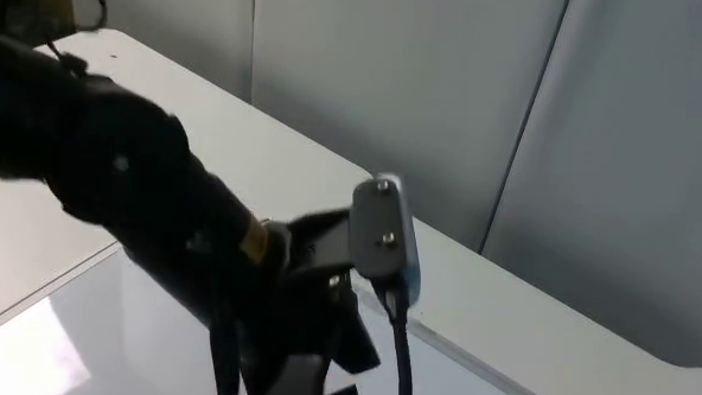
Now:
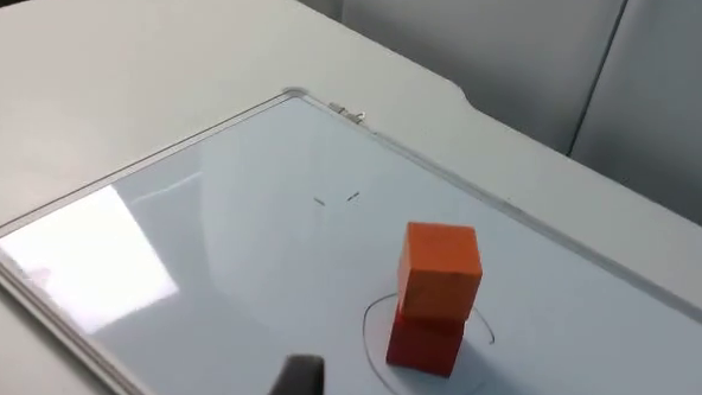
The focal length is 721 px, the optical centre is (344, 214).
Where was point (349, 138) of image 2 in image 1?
hidden
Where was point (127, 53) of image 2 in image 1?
hidden
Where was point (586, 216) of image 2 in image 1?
[501, 328]
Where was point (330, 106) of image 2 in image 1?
hidden
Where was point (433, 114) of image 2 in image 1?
hidden
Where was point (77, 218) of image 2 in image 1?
out of view
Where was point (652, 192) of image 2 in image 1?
[567, 284]
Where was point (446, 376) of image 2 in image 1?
out of view
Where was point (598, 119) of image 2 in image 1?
[511, 211]
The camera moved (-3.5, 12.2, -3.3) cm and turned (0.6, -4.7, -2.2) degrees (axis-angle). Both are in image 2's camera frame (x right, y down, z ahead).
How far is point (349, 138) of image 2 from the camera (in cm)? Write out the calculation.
Match in image 1: hidden, so can't triangulate
Depth ≈ 76.7 cm
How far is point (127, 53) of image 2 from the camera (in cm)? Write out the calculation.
Match in image 1: hidden, so can't triangulate
Depth ≈ 85.2 cm
